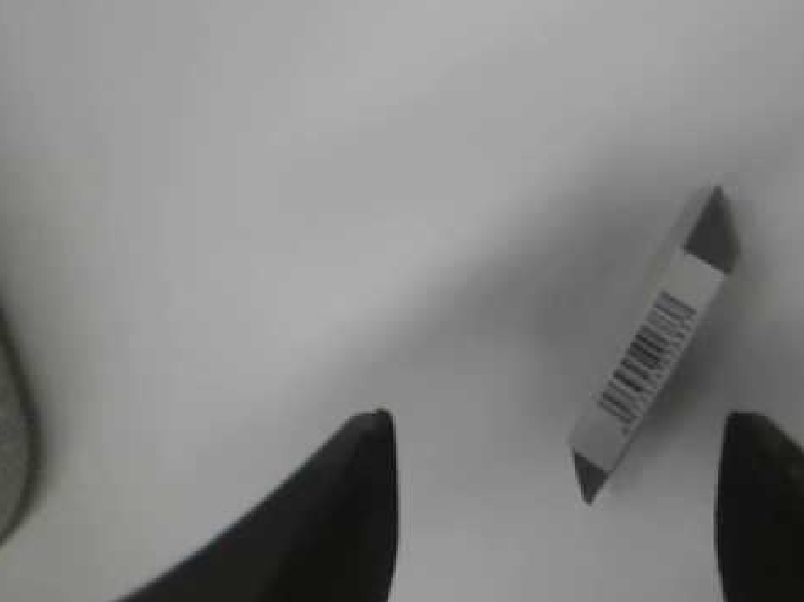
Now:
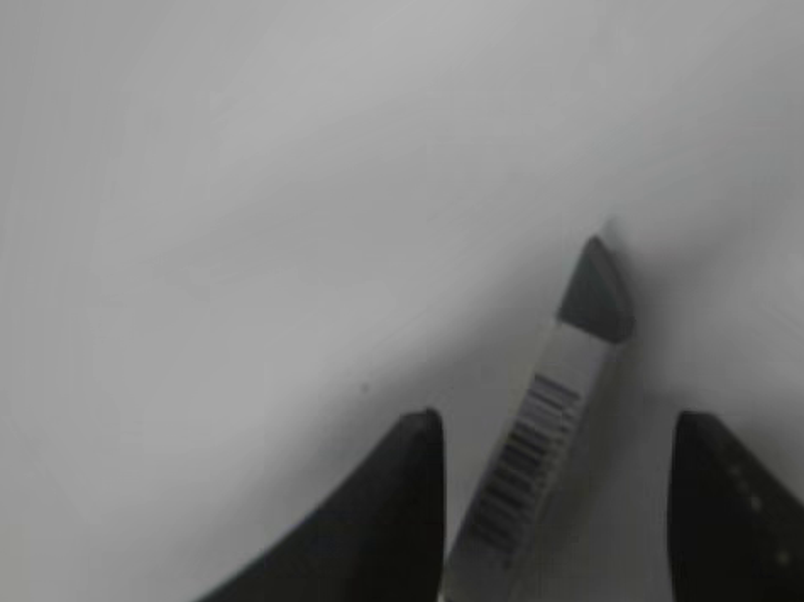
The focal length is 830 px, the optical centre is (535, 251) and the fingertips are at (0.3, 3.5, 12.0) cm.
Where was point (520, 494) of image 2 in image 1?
[640, 381]
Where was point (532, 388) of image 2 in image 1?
[657, 301]
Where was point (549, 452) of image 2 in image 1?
[667, 351]
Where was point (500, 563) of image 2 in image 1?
[619, 429]
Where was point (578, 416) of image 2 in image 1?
[693, 326]
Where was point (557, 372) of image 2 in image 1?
[678, 292]
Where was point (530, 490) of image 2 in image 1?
[649, 379]
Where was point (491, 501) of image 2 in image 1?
[616, 383]
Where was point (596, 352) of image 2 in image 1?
[713, 279]
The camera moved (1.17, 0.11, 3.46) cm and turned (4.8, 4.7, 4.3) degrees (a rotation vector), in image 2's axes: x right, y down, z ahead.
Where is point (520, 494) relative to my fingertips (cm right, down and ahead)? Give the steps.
Match in image 1: (640, 381)
Lens distortion: small
Without the rotation = (640, 381) rotated by (-4.8, -4.7, -4.3) degrees = (585, 446)
Shift in x = 585 - 520 = 65 px
Pixels from centre = 585 - 535 = 50 px
Depth = (focal length × move right - pixels from centre × move ahead) / shift = (830 × 1.17 - 50 × 3.46) / 65 = (971.1 - 173) / 65 = 798.1 / 65 = 12.3 cm
Right of the camera = (x - centre x) × depth / focal length = (520 - 535) × 12.3 / 830 = -0.2 cm
Down from the camera = (y - centre y) × depth / focal length = (494 - 251) × 12.3 / 830 = 3.6 cm
From the fingertips = (right, down, depth) - fingertips = (-0.2, 3.6, 12.3) - (0.3, 3.5, 12.0) = (-0.5, 0.1, 0.3) cm
Between the fingers? yes
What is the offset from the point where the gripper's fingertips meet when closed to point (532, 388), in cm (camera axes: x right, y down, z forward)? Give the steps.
Match in image 1: (657, 301)
Lens distortion: small
Without the rotation = (657, 301) rotated by (-4.8, -4.7, -4.3) degrees = (595, 364)
Shift in x = 595 - 532 = 63 px
Pixels from centre = 595 - 535 = 60 px
Depth = (focal length × move right - pixels from centre × move ahead) / shift = (830 × 1.17 - 60 × 3.46) / 63 = (971.1 - 207.6) / 63 = 763.5 / 63 = 12.1 cm
Right of the camera = (x - centre x) × depth / focal length = (532 - 535) × 12.1 / 830 = 0.0 cm
Down from the camera = (y - centre y) × depth / focal length = (388 - 251) × 12.1 / 830 = 2.0 cm
From the fingertips = (right, down, depth) - fingertips = (0.0, 2.0, 12.1) - (0.3, 3.5, 12.0) = (-0.3, -1.5, 0.1) cm
Between the fingers? maybe
